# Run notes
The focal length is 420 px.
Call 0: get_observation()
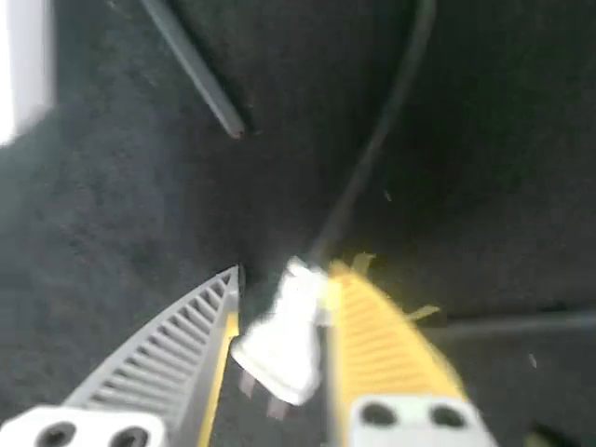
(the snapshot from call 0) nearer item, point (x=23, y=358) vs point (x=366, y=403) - Point (x=366, y=403).
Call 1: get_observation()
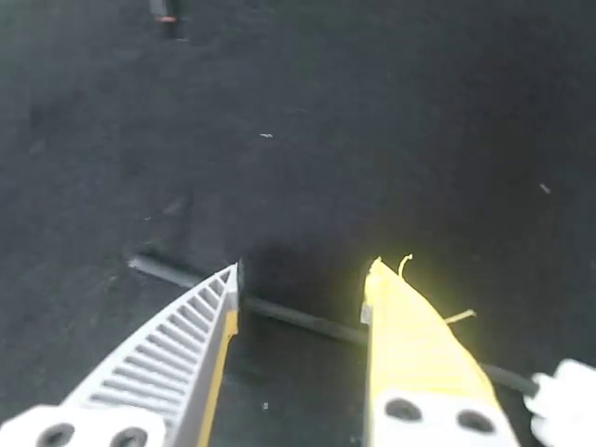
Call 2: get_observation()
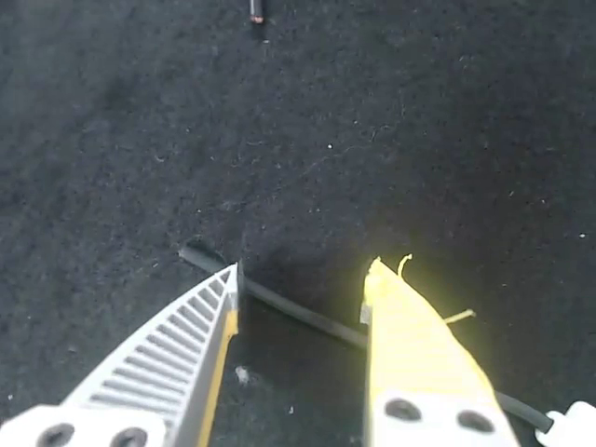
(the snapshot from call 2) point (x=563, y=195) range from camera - 14 centimeters.
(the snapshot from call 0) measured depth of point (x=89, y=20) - 8 centimeters.
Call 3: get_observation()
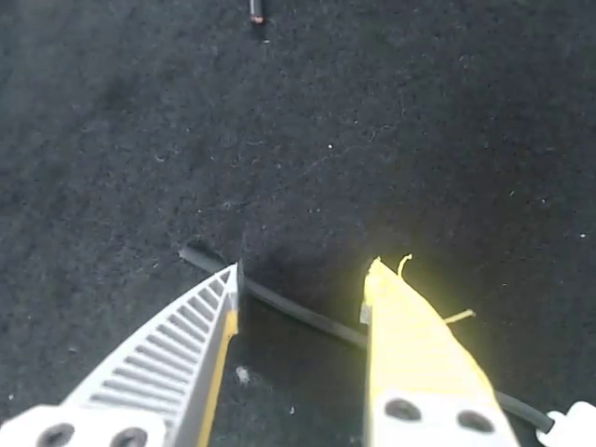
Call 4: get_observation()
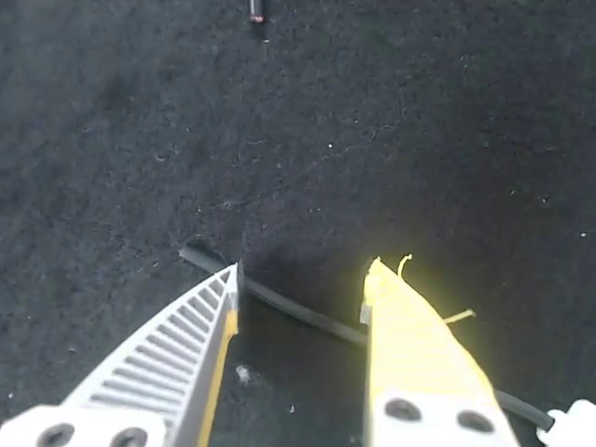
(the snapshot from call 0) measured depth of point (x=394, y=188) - 10 centimeters.
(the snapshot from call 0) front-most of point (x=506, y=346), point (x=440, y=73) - Point (x=440, y=73).
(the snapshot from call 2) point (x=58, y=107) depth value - 13 centimeters.
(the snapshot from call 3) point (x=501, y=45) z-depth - 14 centimeters.
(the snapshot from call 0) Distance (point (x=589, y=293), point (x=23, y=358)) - 17 centimeters.
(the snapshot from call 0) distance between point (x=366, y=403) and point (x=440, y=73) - 7 centimeters.
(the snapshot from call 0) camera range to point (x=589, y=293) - 13 centimeters.
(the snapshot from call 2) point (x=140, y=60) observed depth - 13 centimeters.
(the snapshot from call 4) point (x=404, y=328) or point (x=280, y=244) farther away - Point (x=280, y=244).
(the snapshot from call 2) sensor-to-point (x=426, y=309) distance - 10 centimeters.
